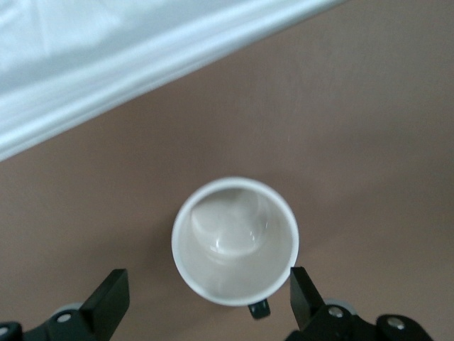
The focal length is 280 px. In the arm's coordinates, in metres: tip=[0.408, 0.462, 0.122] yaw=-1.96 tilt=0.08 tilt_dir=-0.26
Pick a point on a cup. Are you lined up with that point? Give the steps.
Cup: pixel (235, 241)
Going straight down, the gripper lands at: (218, 225)
Error right in the image ≈ 0.018 m
Error up in the image ≈ -0.017 m
Image right, in the arm's axes = (cos(yaw), sin(yaw)) = (cos(-1.96), sin(-1.96)) = (-0.379, -0.925)
Image up, in the arm's axes = (-sin(yaw), cos(yaw)) = (0.925, -0.379)
Move = error right * image right + error up * image up = 0.018 * (-0.379, -0.925) + (-0.017) * (0.925, -0.379) = (-0.023, -0.010) m
Goal = tip + move = (0.408, 0.462) + (-0.023, -0.010) = (0.385, 0.452) m
Distance to move = sqrt((-0.023)^2 + (-0.010)^2) = 0.025 m
Lined up (within 0.02 m)? 0.025 >= 0.02, so no
